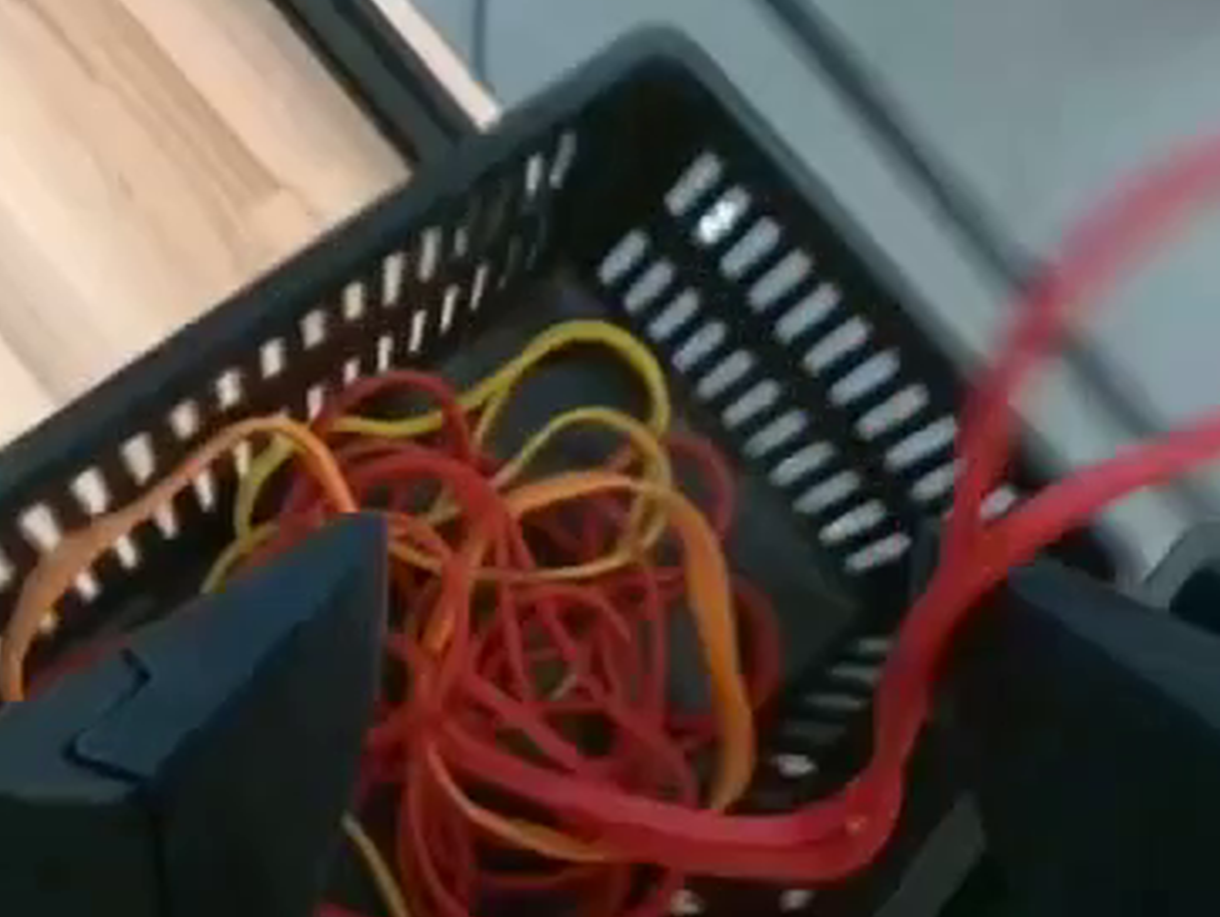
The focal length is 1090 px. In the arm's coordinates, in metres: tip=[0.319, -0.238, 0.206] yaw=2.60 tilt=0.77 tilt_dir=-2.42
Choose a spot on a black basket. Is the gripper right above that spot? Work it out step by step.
Black basket: at (625, 210)
Where the gripper would land: (507, 640)
Error right in the image ≈ 0.015 m
Error up in the image ≈ 0.071 m
Image right, in the arm's axes = (cos(yaw), sin(yaw)) = (cos(2.60), sin(2.60)) = (-0.857, 0.516)
Image up, in the arm's axes = (-sin(yaw), cos(yaw)) = (-0.516, -0.857)
Move = error right × image right + error up × image up = 0.015 × (-0.857, 0.516) + 0.071 × (-0.516, -0.857) = (-0.049, -0.053) m
New position = tip + move = (0.319, -0.238) + (-0.049, -0.053) = (0.270, -0.291) m
Distance to move = √((-0.049)² + (-0.053)²) = 0.072 m
Lined up (within 0.02 m)? 0.072 ≥ 0.02, so no
